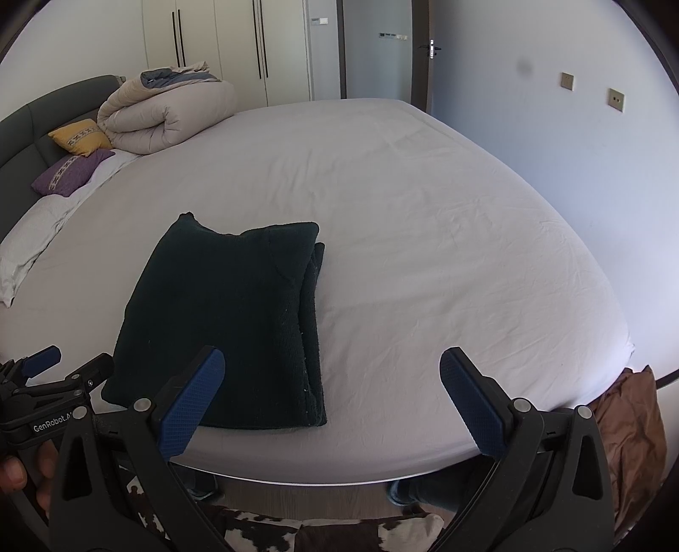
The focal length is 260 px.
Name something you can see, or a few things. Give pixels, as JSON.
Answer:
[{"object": "cowhide rug", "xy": [323, 531]}]

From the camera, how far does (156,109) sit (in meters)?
0.722

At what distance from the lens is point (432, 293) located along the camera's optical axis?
233 mm

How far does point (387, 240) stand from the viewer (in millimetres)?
296

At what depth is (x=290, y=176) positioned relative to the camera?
0.456 m

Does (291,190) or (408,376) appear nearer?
(408,376)

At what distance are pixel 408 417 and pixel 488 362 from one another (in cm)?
8.1

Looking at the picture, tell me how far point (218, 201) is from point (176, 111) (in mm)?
747

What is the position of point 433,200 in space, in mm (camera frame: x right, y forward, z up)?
(148, 365, 111)

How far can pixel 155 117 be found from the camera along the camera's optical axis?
750 millimetres

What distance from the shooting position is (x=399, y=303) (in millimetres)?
227

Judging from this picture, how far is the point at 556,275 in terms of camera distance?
0.785 feet

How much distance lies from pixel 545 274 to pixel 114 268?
1.966 ft

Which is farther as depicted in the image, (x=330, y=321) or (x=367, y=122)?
(x=367, y=122)

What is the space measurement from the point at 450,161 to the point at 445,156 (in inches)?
1.20

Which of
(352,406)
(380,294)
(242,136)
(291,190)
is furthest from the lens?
(242,136)

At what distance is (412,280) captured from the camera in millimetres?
245

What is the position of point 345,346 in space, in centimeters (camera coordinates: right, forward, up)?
(0.8, 20.0, -5.6)
